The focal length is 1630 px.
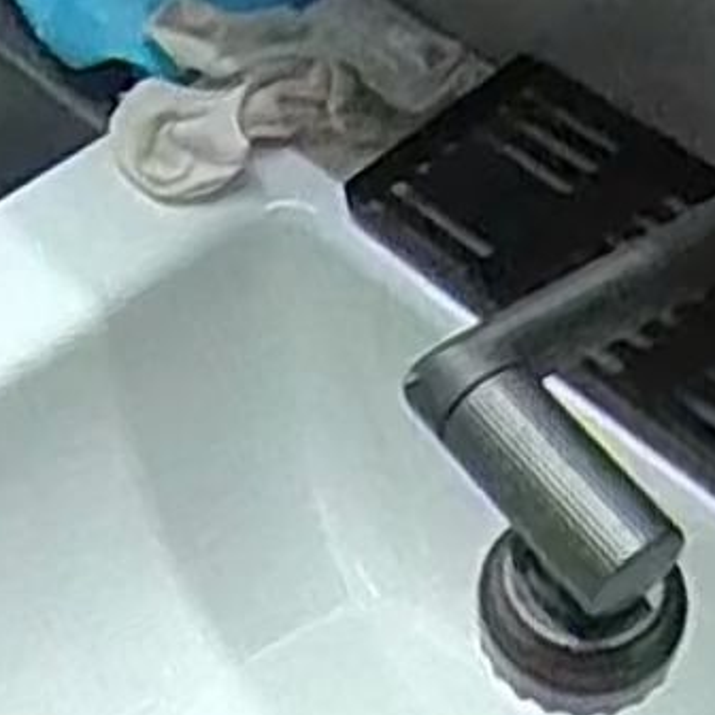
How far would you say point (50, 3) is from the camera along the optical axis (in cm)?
73.4

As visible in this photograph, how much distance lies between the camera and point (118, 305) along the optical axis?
62.7 cm

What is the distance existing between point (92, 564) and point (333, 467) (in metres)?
0.107

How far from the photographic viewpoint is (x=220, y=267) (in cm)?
63.2

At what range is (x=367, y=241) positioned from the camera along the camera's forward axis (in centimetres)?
65.3

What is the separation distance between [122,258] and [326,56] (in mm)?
119

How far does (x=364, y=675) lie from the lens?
2.262 feet

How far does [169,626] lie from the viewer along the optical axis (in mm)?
663

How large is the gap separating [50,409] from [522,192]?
20.8 centimetres

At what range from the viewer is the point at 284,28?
69.0cm

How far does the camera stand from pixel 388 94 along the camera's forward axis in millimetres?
669

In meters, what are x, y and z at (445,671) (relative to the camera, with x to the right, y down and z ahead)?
(0.037, 0.132, 0.694)

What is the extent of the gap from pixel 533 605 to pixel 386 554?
30.1 centimetres

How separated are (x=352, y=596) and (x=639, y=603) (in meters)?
0.317

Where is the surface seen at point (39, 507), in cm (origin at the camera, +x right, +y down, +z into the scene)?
(-12.4, 5.9, 63.0)

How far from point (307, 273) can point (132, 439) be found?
0.314 ft

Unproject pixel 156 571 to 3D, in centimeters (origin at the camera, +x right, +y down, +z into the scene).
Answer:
(-8.2, 8.7, 65.8)

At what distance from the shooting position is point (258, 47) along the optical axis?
678mm
